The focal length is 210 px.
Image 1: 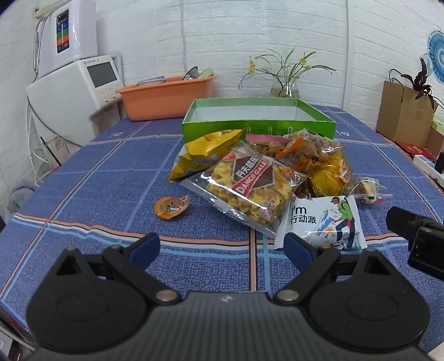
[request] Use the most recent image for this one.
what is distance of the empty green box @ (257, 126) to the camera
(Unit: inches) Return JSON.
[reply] {"result_in": 13.2}
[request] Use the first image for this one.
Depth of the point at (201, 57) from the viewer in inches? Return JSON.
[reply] {"result_in": 27.2}
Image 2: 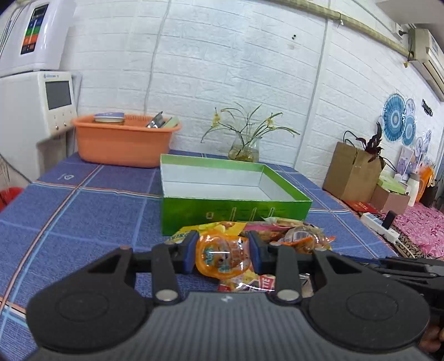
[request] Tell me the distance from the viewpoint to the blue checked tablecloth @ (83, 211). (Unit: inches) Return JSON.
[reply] {"result_in": 11.7}
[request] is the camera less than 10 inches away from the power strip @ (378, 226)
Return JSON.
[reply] {"result": false}
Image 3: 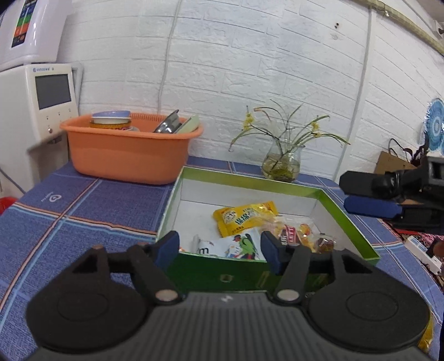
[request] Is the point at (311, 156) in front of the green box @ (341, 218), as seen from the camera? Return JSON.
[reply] {"result": false}
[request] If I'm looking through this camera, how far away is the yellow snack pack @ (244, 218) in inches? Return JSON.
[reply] {"result_in": 11.9}
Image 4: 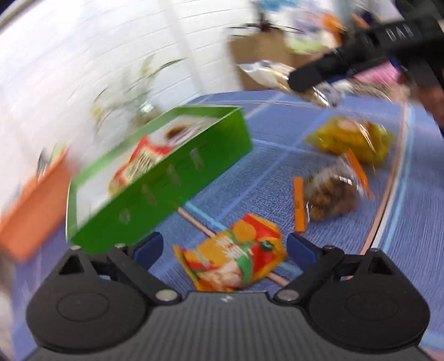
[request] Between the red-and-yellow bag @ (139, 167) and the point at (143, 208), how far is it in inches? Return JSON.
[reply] {"result_in": 2.4}
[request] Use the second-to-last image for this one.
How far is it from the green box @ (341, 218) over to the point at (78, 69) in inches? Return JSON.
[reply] {"result_in": 31.6}
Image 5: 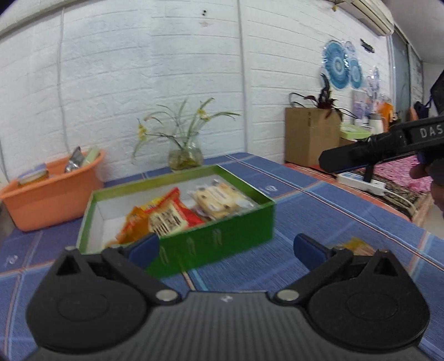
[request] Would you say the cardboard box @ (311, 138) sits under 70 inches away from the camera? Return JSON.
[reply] {"result": true}
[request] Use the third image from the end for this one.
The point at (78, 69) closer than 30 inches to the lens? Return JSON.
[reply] {"result": true}
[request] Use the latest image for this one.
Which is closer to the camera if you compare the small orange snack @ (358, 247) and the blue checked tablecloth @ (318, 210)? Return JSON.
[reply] {"result": "small orange snack"}
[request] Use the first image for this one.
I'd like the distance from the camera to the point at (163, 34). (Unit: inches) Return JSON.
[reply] {"result_in": 24.9}
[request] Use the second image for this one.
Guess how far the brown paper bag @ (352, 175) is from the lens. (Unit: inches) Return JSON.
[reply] {"result_in": 31.9}
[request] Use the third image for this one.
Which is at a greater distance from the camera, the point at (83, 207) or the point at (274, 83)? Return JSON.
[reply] {"result": "point at (274, 83)"}
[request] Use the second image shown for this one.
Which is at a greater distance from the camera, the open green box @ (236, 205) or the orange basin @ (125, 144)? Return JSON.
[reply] {"result": "orange basin"}
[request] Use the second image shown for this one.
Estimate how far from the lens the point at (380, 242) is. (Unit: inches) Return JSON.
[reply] {"result_in": 16.0}
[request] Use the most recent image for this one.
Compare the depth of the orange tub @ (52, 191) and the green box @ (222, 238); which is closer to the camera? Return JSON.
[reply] {"result": "green box"}
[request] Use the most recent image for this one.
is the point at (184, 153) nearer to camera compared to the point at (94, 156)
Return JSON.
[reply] {"result": false}
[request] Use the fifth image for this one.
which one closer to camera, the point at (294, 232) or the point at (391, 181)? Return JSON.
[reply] {"result": "point at (294, 232)"}
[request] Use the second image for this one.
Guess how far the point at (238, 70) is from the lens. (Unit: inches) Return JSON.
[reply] {"result_in": 27.1}
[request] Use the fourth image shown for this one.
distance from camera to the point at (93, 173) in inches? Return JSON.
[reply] {"result_in": 13.3}
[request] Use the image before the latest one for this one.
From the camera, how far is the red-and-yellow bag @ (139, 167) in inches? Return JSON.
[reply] {"result_in": 9.8}
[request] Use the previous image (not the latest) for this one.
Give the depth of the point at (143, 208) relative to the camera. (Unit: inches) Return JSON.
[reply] {"result_in": 8.7}
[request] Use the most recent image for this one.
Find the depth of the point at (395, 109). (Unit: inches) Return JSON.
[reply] {"result_in": 58.0}
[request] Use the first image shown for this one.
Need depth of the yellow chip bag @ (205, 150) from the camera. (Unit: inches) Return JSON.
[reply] {"result_in": 9.7}
